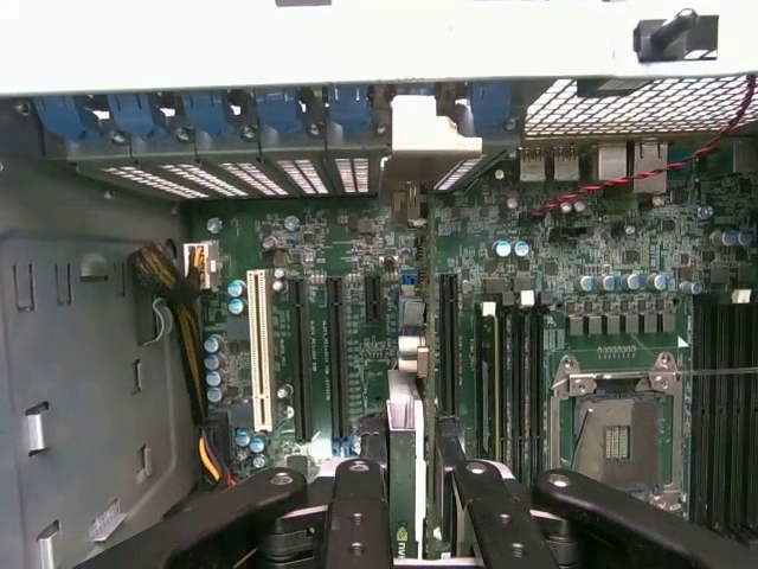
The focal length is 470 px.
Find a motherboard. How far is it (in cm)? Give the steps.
Pixel: (561, 317)
Edge pixels: (205, 341), (740, 341)
Apparent span = 740 - 205 = 535 px
True span ≈ 29.7 cm
Depth = focal length × true span / apparent span = 470 × 29.7 / 535 = 26.1 cm
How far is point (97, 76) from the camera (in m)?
0.10
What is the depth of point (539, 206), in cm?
25.5
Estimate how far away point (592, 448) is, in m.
0.26
